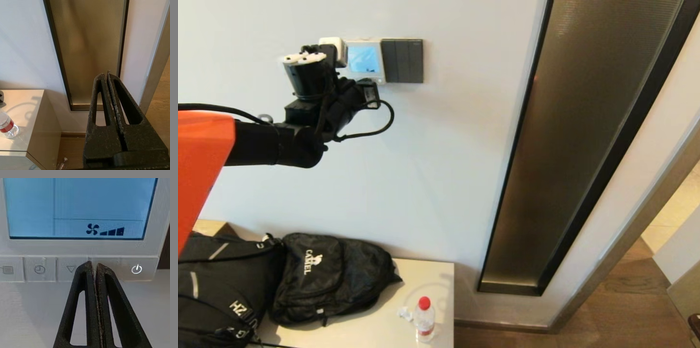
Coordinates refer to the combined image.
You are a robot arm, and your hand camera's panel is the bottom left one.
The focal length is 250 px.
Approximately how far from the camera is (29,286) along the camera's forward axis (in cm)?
14.8

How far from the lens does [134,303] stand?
0.166 m

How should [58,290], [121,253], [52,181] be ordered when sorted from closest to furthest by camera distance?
[52,181], [121,253], [58,290]

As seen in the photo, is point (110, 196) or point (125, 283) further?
point (125, 283)

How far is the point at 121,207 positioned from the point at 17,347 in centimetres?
12.4

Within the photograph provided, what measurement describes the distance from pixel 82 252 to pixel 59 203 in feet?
0.086

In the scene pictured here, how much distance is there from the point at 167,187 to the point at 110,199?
2.4 cm

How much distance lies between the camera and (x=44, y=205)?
10.7 cm

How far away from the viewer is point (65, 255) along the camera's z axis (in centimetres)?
12.1

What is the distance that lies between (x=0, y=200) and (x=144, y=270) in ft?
0.251

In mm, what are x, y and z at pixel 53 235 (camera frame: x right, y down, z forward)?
(-14, -13, 115)

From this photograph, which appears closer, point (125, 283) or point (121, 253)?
point (121, 253)

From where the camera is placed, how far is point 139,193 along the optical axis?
0.108 m

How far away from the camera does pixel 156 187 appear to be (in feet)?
0.352

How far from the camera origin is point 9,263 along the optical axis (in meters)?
0.118

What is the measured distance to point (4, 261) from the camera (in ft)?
0.385

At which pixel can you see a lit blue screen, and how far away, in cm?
(80,187), 10.4 cm

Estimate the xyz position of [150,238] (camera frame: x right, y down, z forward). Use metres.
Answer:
(0.031, -0.011, 0.120)
